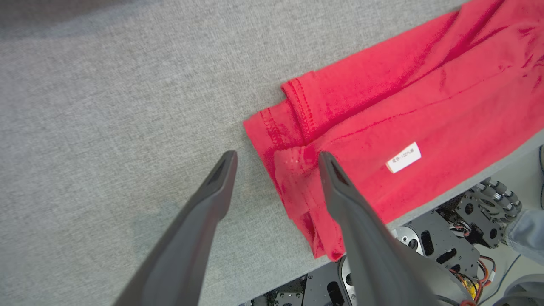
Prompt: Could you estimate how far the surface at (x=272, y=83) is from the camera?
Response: Its depth is about 135 millimeters.

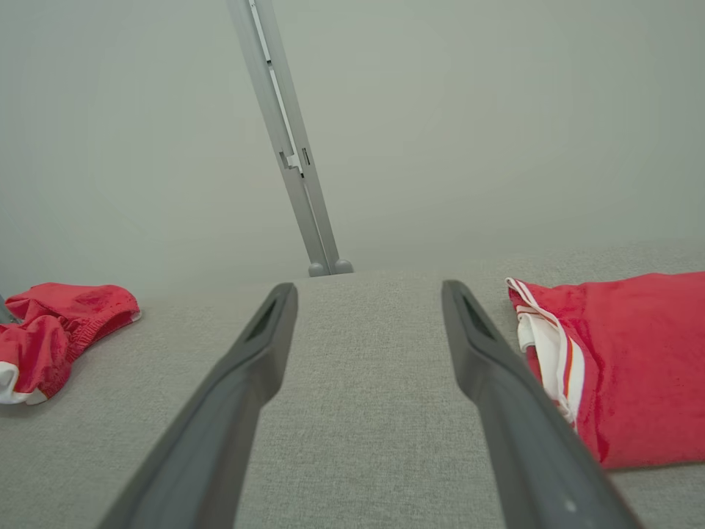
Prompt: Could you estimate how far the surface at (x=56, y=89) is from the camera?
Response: Its depth is about 775 millimeters.

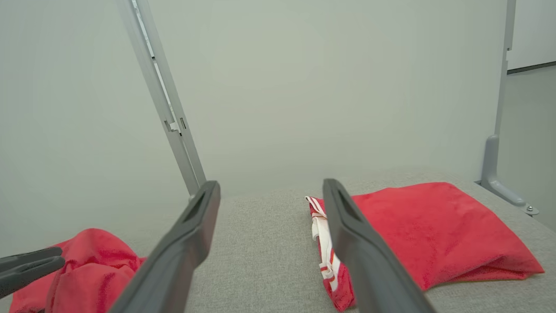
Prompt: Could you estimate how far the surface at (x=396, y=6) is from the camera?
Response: Its depth is about 729 millimeters.

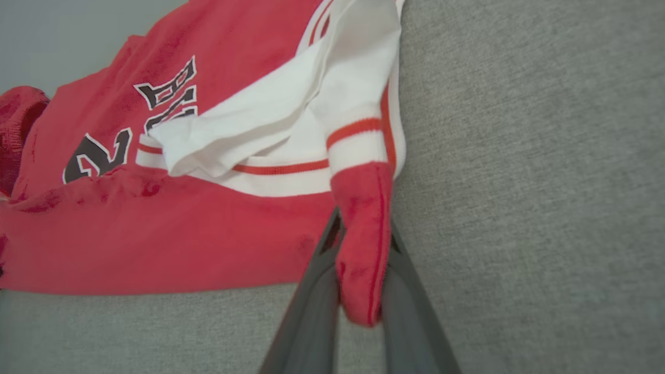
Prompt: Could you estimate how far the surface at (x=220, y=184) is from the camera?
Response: Its depth is about 151 millimeters.

